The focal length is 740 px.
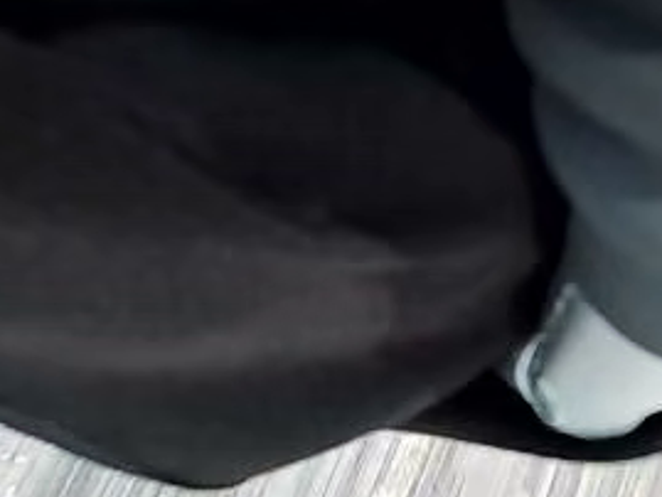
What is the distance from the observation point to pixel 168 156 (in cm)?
10.3

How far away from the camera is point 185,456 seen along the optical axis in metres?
0.126

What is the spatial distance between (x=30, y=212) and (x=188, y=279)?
0.076 ft

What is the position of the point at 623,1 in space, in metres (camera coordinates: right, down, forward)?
(0.029, -0.025, 0.072)

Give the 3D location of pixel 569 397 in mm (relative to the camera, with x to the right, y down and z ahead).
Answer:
(37, 23, 111)

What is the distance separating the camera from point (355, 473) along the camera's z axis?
2.762ft

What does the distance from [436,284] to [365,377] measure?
2.0 centimetres

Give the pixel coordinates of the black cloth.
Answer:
[92,175]

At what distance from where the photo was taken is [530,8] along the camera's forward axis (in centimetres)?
8.1

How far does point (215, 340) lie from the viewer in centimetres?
11.0

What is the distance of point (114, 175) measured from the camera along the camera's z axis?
10.3 centimetres

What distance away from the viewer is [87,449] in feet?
0.432

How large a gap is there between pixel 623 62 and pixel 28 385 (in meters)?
0.099

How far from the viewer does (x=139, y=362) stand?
4.51 inches
